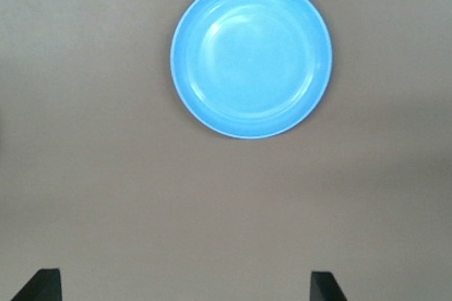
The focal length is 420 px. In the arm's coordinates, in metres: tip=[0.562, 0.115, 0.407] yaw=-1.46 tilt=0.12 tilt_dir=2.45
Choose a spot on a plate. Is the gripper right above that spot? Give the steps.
Plate: pixel (252, 43)
Where the gripper would land: (231, 114)
Gap right in the image: about 0.026 m
Gap up in the image: about 0.090 m
Image right, in the arm's axes = (cos(yaw), sin(yaw)) = (cos(-1.46), sin(-1.46)) = (0.111, -0.994)
Image up, in the arm's axes = (-sin(yaw), cos(yaw)) = (0.994, 0.111)
Move = gap right * image right + gap up * image up = 0.026 * (0.111, -0.994) + 0.090 * (0.994, 0.111) = (0.092, -0.016) m
New position = tip + move = (0.562, 0.115) + (0.092, -0.016) = (0.654, 0.099) m
Length of the move = sqrt(0.092^2 + (-0.016)^2) = 0.093 m
Lined up (within 0.02 m)? 0.093 >= 0.02, so no
